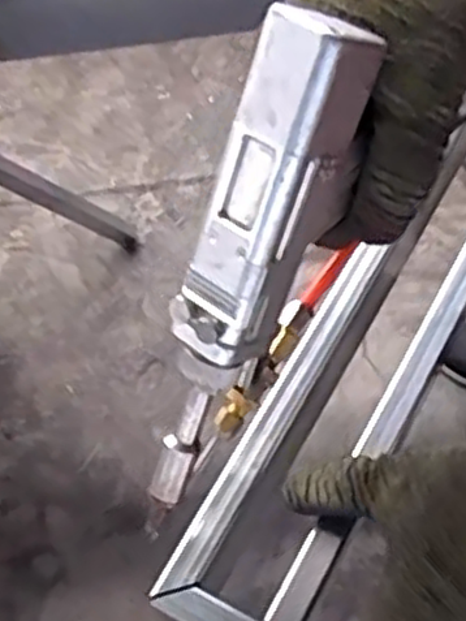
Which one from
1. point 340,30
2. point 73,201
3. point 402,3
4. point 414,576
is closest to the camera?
point 340,30

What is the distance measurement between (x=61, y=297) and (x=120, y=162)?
0.293m

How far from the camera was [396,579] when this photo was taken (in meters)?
0.401

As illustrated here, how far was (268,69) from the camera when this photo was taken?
0.320 m

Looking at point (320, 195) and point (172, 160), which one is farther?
point (172, 160)

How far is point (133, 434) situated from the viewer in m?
1.278

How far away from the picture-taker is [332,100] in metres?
0.317

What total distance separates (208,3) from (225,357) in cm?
56.1

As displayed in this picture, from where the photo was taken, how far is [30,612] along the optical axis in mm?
1245

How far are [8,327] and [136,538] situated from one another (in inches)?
16.53

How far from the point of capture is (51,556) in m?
1.276

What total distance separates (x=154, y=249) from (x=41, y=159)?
1.016 feet

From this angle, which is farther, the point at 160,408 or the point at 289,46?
the point at 160,408

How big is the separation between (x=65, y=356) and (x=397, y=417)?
100.2 centimetres

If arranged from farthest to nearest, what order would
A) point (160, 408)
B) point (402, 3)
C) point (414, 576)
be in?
1. point (160, 408)
2. point (414, 576)
3. point (402, 3)

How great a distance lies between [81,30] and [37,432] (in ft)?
2.329

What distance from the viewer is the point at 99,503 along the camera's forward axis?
1.310m

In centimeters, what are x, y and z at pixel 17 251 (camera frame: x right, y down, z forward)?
(-37.1, -9.8, 153.9)

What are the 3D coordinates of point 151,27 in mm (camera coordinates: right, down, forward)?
(-75, -263, 854)

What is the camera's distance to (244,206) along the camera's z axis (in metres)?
0.338

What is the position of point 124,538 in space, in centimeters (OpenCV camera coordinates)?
(-16.5, 34.4, 129.2)

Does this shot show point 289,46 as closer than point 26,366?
Yes

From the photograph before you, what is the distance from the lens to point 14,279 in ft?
4.979
